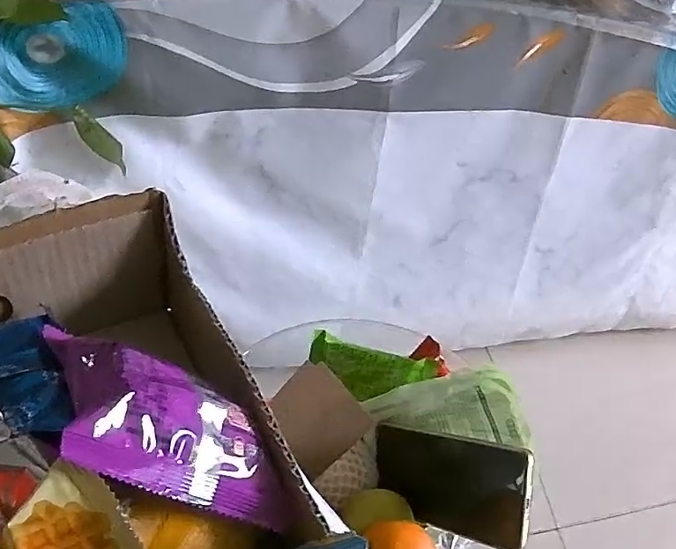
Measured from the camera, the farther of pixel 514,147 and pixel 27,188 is pixel 514,147.
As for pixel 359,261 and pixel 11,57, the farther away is pixel 359,261.
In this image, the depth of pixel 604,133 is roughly 58.9 cm.
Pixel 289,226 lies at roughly 58.8 cm from the camera.
